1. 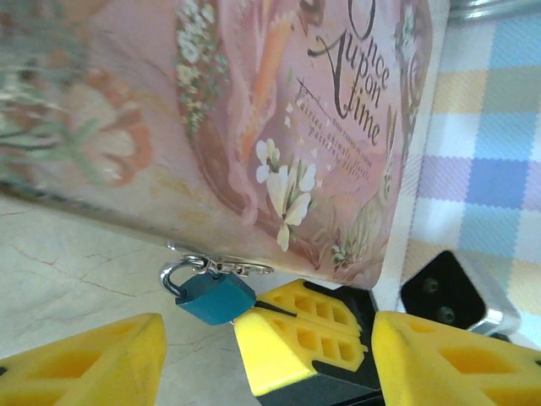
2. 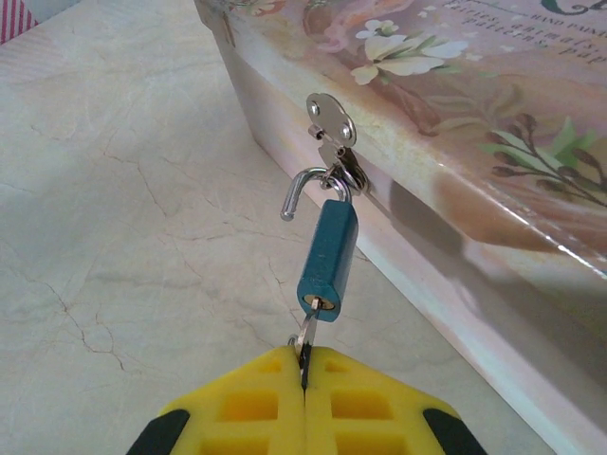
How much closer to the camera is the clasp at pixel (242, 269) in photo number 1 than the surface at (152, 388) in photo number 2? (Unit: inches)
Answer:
1.8
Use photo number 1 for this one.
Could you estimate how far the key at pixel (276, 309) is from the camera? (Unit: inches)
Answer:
5.9
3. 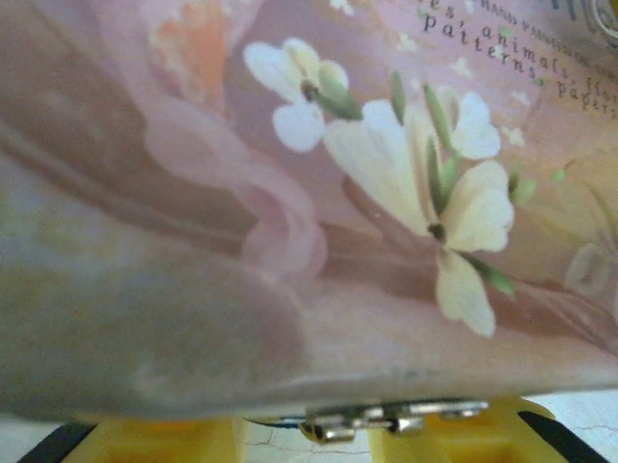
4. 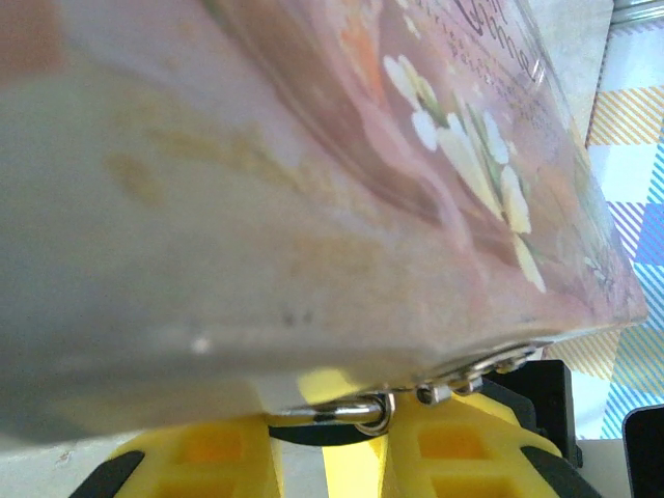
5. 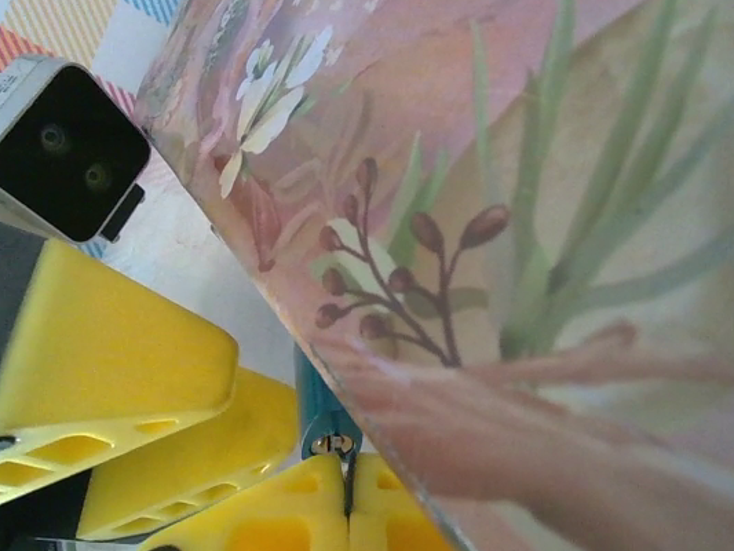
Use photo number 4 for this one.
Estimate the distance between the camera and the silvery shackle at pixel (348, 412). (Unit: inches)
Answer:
3.0
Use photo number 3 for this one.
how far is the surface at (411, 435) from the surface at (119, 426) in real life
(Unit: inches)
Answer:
1.8
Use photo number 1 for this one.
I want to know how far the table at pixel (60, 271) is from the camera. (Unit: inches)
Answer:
5.3
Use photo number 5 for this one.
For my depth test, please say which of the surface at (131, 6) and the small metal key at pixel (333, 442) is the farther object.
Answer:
surface at (131, 6)
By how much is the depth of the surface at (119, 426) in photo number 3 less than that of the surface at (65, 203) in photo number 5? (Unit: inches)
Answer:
3.8
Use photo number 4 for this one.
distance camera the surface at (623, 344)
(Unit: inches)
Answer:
22.7
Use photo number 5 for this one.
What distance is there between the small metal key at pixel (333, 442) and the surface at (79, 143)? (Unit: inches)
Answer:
4.8
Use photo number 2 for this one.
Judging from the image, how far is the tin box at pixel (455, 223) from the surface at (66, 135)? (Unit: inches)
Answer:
11.9
